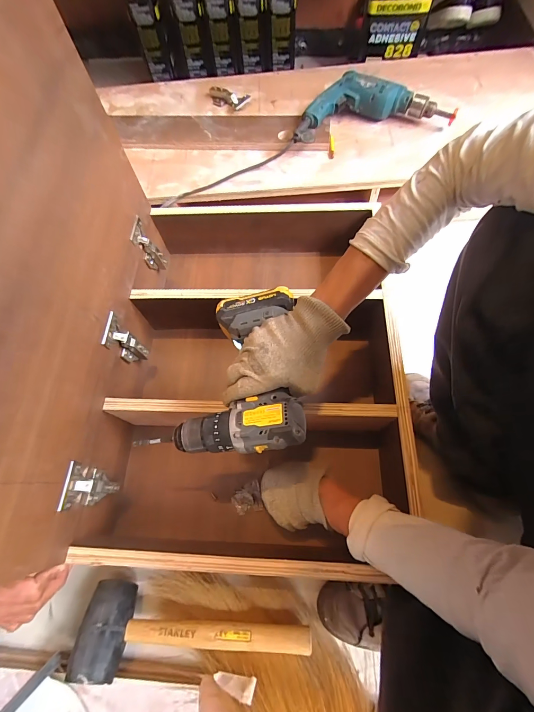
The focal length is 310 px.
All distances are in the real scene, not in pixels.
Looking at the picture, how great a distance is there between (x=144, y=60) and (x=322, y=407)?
1.34 metres

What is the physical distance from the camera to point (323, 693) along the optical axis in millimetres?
432

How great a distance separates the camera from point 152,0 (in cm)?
94.2

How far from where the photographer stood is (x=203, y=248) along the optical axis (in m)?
0.77

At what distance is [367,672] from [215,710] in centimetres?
22.9

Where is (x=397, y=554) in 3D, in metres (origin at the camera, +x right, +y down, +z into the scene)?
(0.137, 0.209, 0.330)

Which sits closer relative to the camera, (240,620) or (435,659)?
(435,659)

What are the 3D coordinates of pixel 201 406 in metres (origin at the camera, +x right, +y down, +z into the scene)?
(-0.105, 0.080, 0.499)

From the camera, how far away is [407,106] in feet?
2.27

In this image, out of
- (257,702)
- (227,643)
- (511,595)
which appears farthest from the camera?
(227,643)

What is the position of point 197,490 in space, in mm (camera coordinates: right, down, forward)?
(-125, 242, 566)

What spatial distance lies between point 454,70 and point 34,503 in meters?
1.23

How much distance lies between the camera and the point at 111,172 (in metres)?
0.53

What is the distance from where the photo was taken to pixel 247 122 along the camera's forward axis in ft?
2.59

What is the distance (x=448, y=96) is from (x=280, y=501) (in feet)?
3.09

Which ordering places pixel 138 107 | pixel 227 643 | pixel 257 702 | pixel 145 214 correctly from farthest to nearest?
pixel 138 107 → pixel 145 214 → pixel 227 643 → pixel 257 702

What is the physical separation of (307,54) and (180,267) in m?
0.99

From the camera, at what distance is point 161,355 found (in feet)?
2.20

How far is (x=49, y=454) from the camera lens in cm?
39.2

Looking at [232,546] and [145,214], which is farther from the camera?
[145,214]

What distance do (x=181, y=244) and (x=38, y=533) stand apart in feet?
2.03

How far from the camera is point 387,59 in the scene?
2.807 feet

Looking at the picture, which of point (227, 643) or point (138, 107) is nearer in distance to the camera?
point (227, 643)
